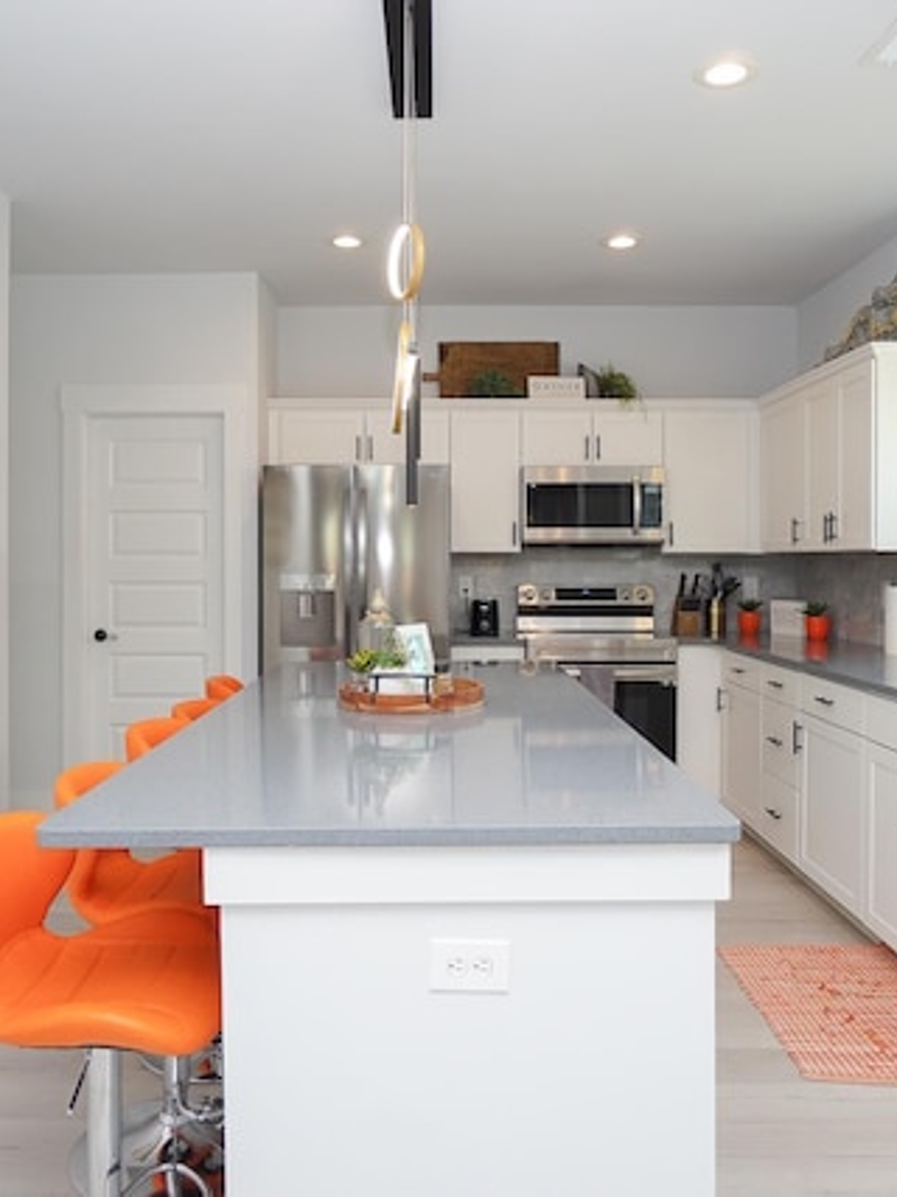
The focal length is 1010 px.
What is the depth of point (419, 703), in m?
2.658
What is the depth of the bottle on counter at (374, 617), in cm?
298.0
